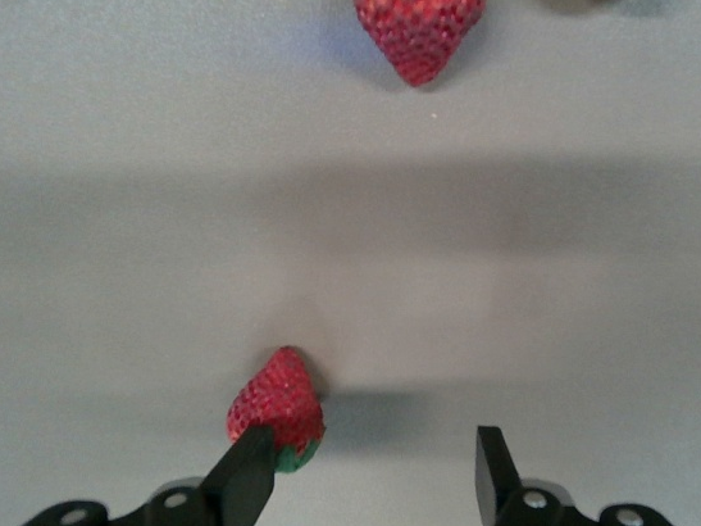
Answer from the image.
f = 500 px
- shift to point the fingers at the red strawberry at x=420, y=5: Right by 13 millimetres, up by 124 millimetres.
